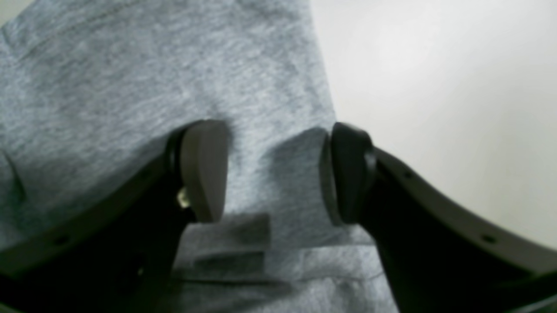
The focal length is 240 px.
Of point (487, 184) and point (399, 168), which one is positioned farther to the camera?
point (487, 184)

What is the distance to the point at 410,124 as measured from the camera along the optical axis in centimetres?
12.9

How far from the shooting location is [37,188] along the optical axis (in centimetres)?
11.5

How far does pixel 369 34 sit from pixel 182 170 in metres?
0.108

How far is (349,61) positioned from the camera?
0.120 m

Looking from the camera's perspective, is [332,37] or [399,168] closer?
[399,168]

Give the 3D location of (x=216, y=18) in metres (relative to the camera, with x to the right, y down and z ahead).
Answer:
(-0.029, -0.064, 0.111)

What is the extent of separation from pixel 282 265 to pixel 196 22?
0.431ft

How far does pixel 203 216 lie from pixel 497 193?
0.166 m

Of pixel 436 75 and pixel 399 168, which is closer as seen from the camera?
pixel 399 168

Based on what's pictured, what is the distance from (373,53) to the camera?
12.0cm

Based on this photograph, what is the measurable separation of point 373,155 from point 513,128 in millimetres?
114

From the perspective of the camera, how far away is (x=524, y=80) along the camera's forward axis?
0.405 ft

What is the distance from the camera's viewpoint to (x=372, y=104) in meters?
0.126

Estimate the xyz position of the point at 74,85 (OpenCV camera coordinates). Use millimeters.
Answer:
(-94, -33, 109)

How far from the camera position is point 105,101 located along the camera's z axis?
11.2 centimetres

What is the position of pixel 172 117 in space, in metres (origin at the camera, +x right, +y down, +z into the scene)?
(-0.053, -0.020, 0.117)

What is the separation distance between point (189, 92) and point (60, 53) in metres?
0.057

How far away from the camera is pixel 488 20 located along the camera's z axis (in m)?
0.116

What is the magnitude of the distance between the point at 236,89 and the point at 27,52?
9.4cm

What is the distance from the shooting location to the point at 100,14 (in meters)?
0.104
